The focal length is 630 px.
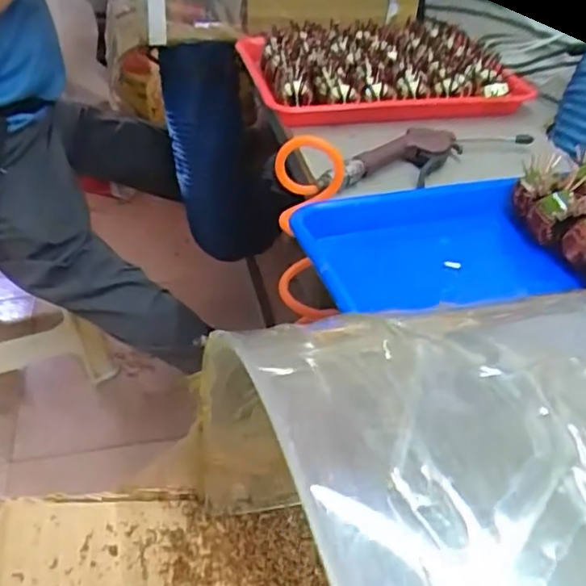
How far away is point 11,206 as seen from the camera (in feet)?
3.027

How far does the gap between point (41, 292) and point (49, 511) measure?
2.476 feet

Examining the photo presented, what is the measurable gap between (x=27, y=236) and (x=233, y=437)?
30.56 inches

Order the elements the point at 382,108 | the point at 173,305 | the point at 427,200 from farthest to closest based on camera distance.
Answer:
the point at 173,305
the point at 382,108
the point at 427,200

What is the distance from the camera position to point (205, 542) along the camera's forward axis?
0.300m

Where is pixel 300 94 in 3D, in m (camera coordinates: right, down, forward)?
(0.009, -0.223, 0.701)

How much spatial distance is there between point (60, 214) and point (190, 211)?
1.130ft

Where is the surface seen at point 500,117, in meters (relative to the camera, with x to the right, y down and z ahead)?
(0.264, -0.224, 0.796)

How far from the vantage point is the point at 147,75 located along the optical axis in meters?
1.863

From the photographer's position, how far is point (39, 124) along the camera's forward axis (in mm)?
988

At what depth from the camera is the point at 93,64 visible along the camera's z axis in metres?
1.744

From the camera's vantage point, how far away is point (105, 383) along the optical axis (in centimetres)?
133.0

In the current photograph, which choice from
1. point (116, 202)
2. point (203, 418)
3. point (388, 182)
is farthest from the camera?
point (116, 202)

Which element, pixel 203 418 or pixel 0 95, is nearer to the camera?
pixel 203 418

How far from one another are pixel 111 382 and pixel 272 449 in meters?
1.124

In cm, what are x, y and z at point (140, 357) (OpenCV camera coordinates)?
(-32.6, 13.9, 133.8)

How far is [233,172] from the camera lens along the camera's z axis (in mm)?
1130

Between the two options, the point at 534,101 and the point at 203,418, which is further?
the point at 534,101

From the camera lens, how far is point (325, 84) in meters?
0.735

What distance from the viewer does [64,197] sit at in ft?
3.051

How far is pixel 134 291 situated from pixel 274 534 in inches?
28.09

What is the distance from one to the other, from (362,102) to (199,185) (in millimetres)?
516
